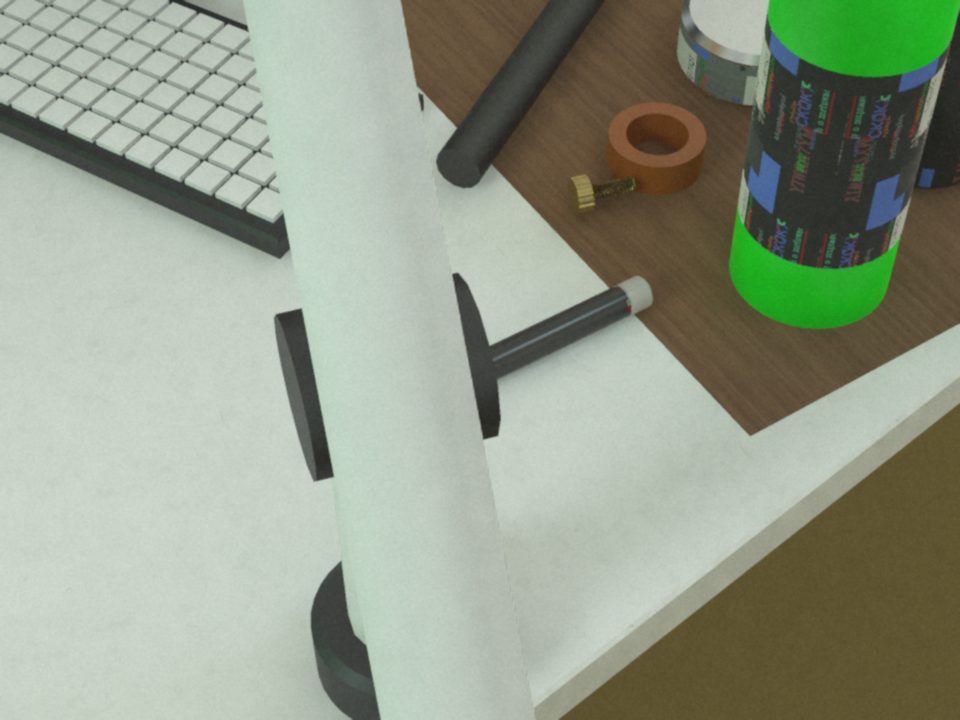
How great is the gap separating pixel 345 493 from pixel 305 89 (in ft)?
0.356

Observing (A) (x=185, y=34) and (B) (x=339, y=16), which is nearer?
(B) (x=339, y=16)

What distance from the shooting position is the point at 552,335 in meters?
0.751

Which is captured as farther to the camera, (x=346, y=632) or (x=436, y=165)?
(x=436, y=165)

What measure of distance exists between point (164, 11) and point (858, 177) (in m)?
0.410

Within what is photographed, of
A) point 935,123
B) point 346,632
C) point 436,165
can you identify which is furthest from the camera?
point 436,165

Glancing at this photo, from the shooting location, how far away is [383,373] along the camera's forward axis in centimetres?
43.5

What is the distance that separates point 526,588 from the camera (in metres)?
0.679

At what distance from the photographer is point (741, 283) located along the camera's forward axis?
0.782m

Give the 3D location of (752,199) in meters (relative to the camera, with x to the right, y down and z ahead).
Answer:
(0.123, -0.072, 0.743)

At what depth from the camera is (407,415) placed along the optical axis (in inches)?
17.15

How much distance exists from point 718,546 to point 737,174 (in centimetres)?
23.1

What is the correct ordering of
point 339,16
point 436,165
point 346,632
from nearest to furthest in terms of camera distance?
point 339,16 < point 346,632 < point 436,165

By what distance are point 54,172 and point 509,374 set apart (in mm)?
270

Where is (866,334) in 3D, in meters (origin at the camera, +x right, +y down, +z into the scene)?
(0.180, -0.012, 0.769)

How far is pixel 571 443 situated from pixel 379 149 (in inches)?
12.43

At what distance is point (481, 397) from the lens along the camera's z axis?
1.670ft

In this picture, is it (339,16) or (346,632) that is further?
(346,632)

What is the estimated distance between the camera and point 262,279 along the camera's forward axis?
0.796m

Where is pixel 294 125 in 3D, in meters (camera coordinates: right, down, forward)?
(-0.049, -0.062, 0.437)

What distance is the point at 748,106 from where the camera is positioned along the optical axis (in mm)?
873

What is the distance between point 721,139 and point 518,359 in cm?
19.5

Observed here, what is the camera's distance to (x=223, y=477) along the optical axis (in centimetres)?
71.8
